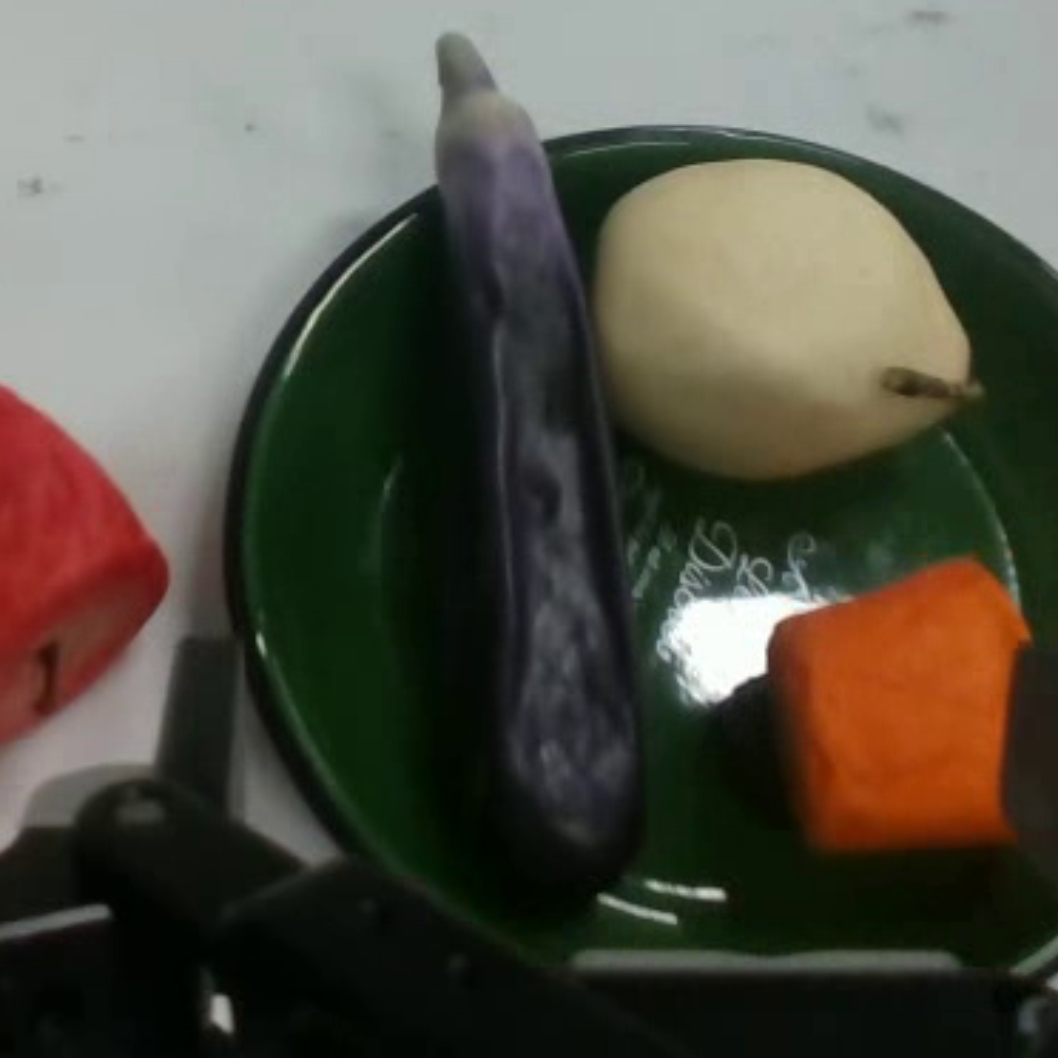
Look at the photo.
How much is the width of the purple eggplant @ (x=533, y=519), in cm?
3.0 centimeters
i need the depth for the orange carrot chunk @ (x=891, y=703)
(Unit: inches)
13.6 inches
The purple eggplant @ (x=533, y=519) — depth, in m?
0.371 meters
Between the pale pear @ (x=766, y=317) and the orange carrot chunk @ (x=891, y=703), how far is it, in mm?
87 millimeters
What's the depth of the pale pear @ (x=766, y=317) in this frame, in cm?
38.0 centimeters
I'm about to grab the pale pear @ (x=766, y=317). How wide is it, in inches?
3.0 inches
